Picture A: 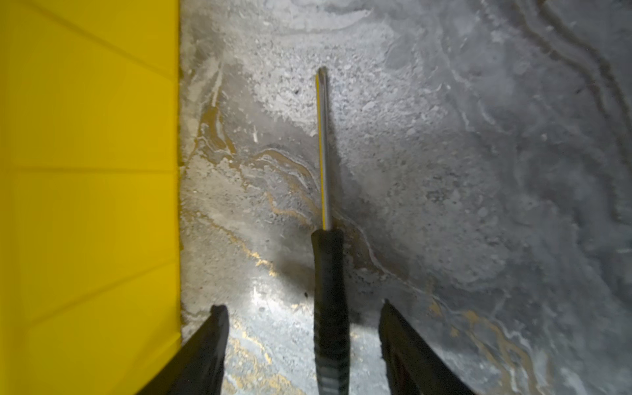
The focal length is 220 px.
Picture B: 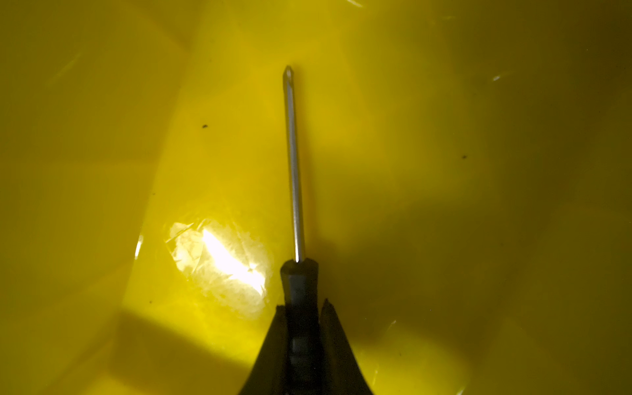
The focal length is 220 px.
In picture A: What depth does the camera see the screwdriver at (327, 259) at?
10.2cm.
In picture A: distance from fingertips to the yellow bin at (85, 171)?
10.4cm.
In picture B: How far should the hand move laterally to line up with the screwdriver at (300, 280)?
0.4cm left.
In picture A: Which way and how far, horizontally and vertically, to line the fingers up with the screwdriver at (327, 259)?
0.7cm right, then 1.8cm up.
